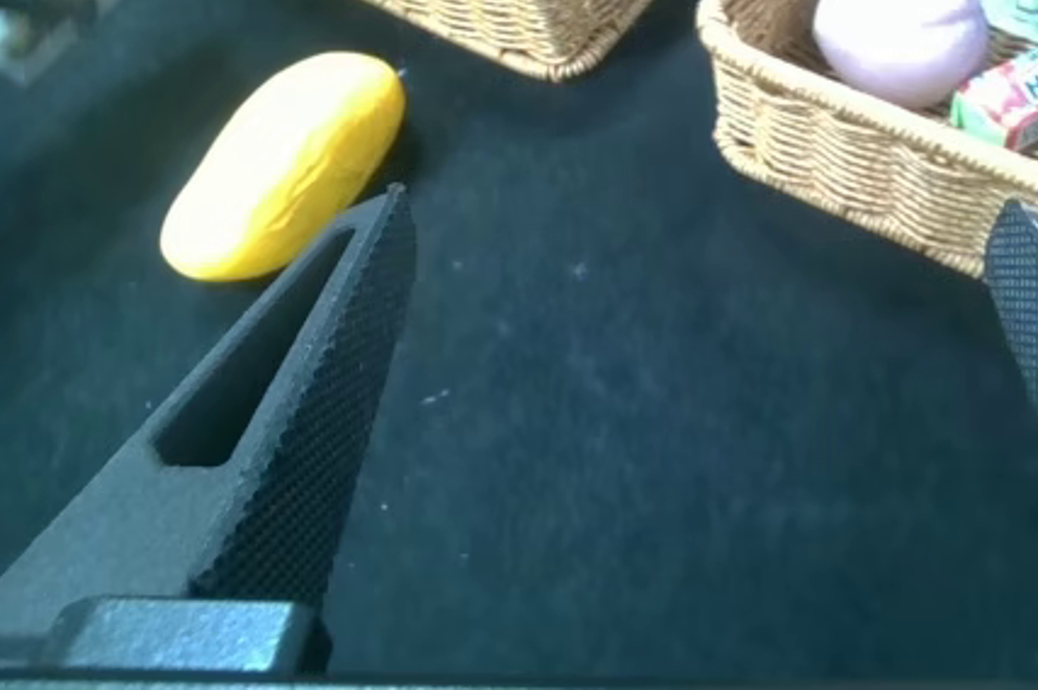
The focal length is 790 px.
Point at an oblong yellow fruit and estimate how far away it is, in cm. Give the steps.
Location: (297, 151)
Endpoints: (179, 271), (385, 65)
Size in pixels = sqrt((385 - 179)^2 + (271 - 65)^2) = 291 px
Physical size: about 11.9 cm
Distance = focal length * physical size / size in pixels = 790 * 11.9 / 291 = 32.3 cm
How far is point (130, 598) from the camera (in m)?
0.066
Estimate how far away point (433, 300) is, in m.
0.318
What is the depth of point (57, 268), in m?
0.366
